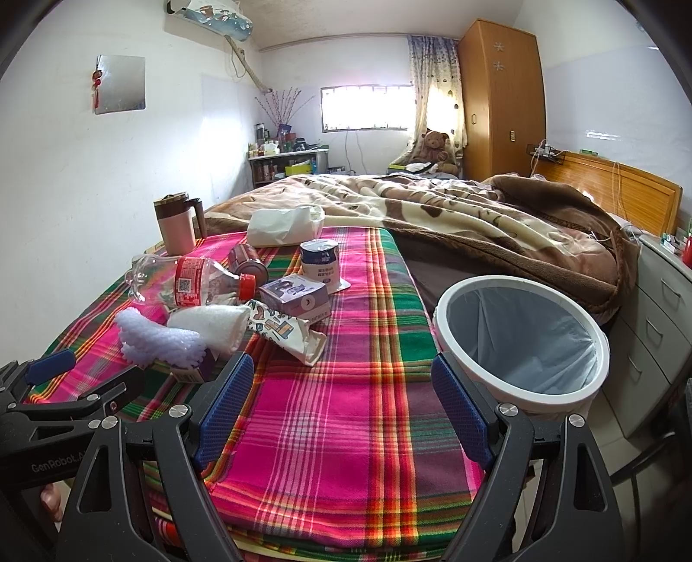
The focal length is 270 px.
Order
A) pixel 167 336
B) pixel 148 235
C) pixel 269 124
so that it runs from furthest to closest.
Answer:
pixel 269 124
pixel 148 235
pixel 167 336

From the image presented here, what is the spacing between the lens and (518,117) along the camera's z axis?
1404mm

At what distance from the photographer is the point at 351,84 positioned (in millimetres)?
2178

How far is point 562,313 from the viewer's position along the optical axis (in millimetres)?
287

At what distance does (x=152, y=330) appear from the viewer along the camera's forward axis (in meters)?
0.197

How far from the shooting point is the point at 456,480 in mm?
129

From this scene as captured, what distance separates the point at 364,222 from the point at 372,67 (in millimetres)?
2494

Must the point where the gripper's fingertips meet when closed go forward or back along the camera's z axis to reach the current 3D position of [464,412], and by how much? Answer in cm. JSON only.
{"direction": "back", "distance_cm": 4.9}

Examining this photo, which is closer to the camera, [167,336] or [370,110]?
[167,336]

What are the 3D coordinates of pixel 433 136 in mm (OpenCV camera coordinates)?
(922, -1476, 2188)

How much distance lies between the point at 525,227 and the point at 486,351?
511 millimetres

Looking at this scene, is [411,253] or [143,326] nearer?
[143,326]

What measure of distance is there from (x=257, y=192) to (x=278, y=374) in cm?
113.5

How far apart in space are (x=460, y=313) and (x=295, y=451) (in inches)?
11.34

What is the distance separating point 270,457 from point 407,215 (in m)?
0.812

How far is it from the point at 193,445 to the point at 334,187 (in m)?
1.306

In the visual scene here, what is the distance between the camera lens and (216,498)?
119mm

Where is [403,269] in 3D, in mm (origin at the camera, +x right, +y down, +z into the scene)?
(99, -28, 399)

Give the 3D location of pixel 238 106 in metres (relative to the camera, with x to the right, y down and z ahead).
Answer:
(-0.943, -1.693, 1.944)

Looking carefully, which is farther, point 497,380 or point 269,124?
point 269,124

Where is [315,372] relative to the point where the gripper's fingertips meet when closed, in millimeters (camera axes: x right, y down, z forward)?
(-22, 39, 101)

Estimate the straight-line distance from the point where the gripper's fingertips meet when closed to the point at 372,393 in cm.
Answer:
9.6

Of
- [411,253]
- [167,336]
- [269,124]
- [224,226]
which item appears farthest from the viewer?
[269,124]

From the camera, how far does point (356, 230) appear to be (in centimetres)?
55.5

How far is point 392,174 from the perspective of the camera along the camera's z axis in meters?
1.666

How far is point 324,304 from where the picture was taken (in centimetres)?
27.1

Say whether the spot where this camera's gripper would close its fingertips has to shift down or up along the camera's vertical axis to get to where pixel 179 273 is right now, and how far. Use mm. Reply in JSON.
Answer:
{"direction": "up", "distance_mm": 51}
